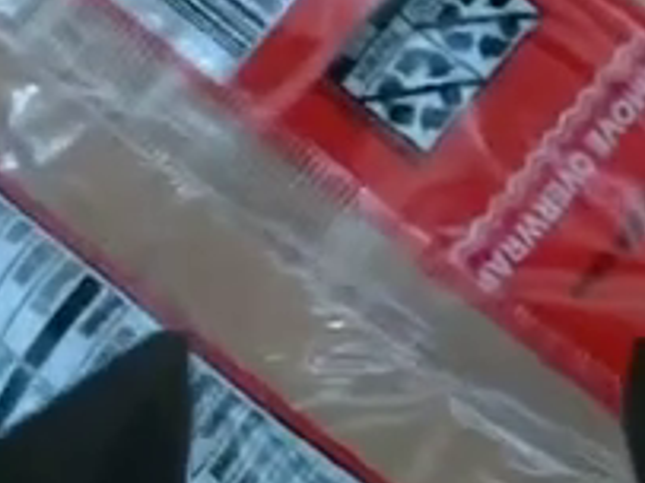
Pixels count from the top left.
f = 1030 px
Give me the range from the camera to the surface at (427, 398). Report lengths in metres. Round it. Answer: 0.14 m
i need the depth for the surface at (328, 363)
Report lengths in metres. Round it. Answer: 0.14 m
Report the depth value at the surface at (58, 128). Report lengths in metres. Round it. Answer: 0.14 m
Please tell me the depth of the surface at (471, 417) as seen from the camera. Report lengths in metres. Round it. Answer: 0.14 m
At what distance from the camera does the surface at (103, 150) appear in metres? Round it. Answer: 0.14 m
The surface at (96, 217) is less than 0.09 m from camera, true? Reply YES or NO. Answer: NO
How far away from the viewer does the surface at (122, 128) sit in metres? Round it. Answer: 0.14 m
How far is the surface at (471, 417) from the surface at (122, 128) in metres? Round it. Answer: 0.06 m
